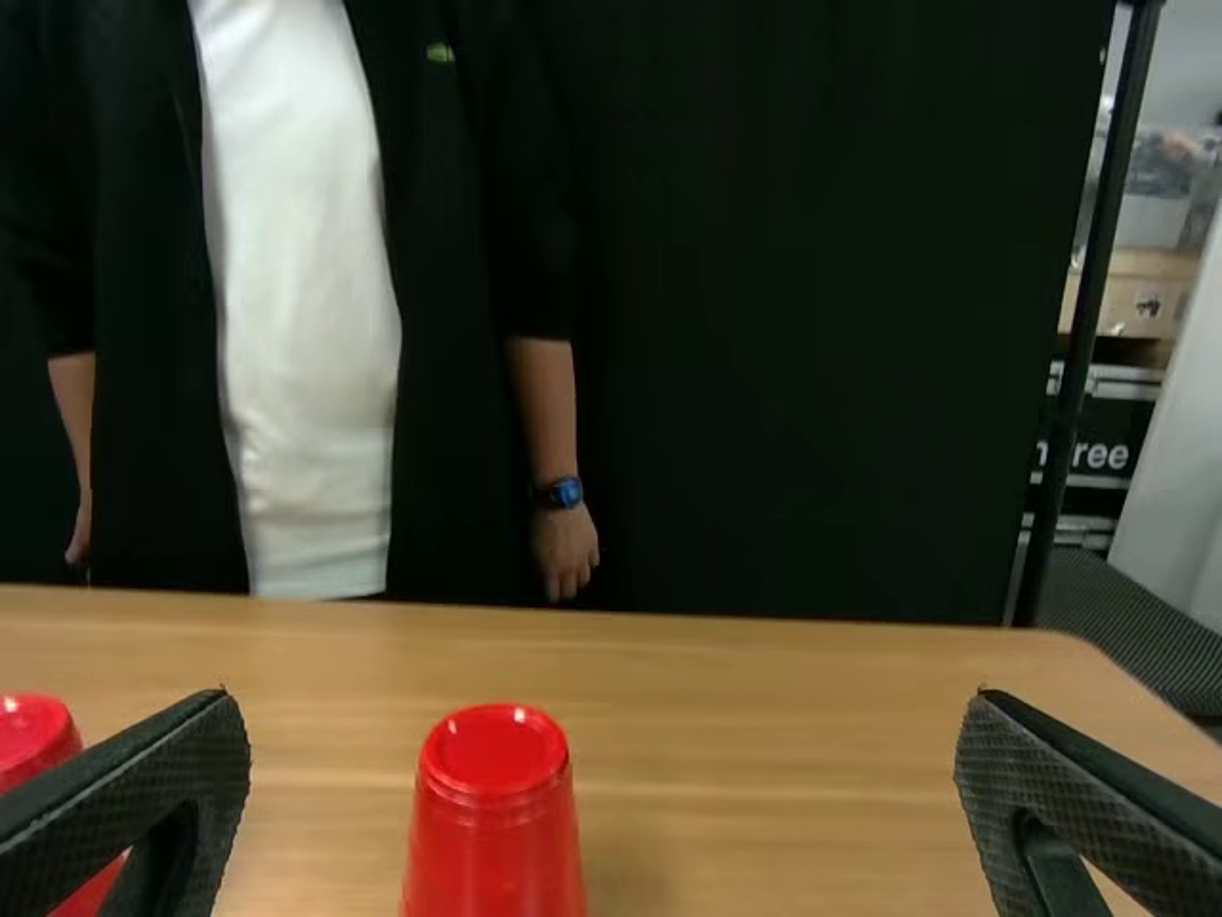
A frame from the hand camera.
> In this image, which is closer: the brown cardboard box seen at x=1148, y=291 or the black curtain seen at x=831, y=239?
black curtain
